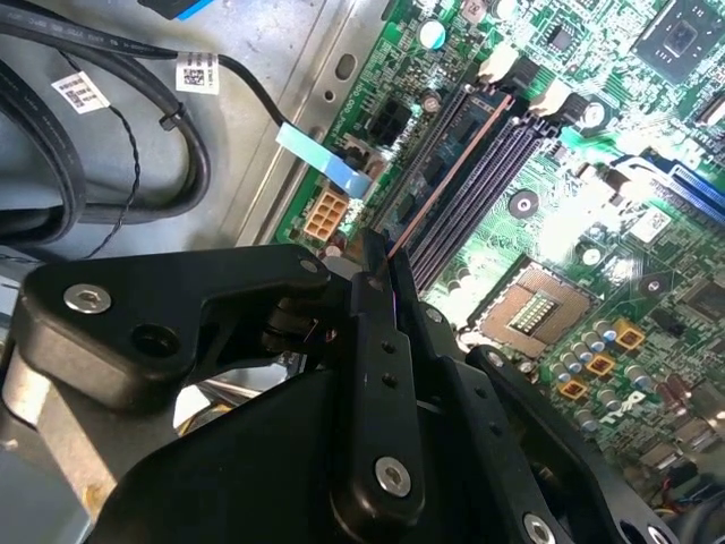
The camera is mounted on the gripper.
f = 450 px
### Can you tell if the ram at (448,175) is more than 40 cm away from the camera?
No.

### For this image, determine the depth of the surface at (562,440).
Approx. 9.4 cm.

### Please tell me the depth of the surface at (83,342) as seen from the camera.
Approx. 6.2 cm.

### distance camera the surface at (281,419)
Approx. 7.3 cm.

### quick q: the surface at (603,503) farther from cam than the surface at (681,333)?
No.

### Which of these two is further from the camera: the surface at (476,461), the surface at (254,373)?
The surface at (254,373).

